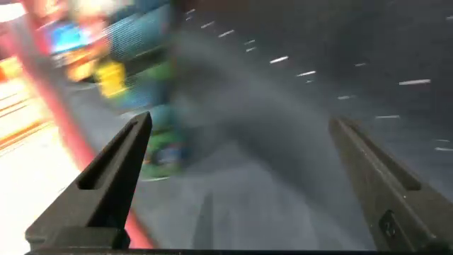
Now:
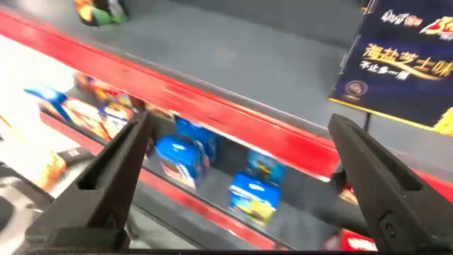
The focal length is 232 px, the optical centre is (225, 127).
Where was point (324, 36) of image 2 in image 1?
out of view
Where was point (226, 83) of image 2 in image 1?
out of view
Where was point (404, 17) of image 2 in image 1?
out of view
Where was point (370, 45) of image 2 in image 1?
out of view
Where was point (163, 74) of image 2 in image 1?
out of view
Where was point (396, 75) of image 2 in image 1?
out of view
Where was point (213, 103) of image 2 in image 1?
out of view
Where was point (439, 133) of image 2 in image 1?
out of view
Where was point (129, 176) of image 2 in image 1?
on the gripper
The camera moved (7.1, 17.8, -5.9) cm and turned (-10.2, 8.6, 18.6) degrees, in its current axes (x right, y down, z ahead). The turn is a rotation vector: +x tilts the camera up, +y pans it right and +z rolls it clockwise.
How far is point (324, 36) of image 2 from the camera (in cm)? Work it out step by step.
In image 1: out of view, so can't triangulate
Depth: about 29.9 cm
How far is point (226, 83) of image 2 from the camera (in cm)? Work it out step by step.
In image 1: out of view, so can't triangulate
Depth: about 24.9 cm
